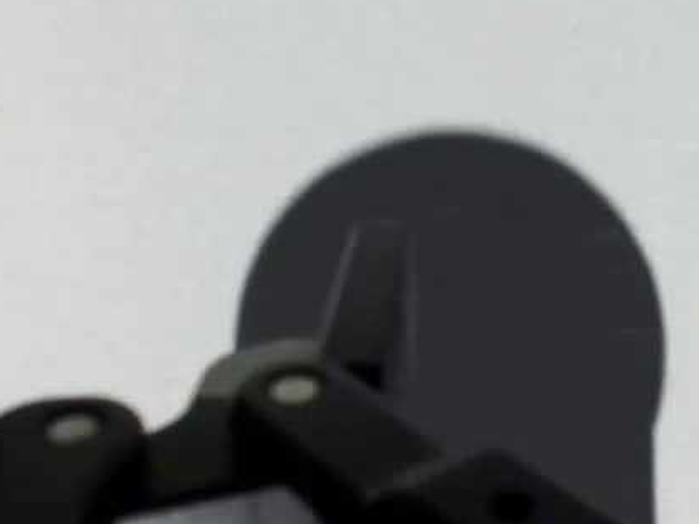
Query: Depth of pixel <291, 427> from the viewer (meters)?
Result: The depth is 0.113 meters.
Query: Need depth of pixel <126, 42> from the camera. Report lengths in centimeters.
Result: Somewhere near 25.4 centimeters.
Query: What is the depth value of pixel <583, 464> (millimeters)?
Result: That's 254 millimeters.
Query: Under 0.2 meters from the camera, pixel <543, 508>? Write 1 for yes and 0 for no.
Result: 1
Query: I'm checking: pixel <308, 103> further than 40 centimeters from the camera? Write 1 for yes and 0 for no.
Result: 0
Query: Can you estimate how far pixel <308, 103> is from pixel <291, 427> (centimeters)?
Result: That's roughly 14.5 centimeters.
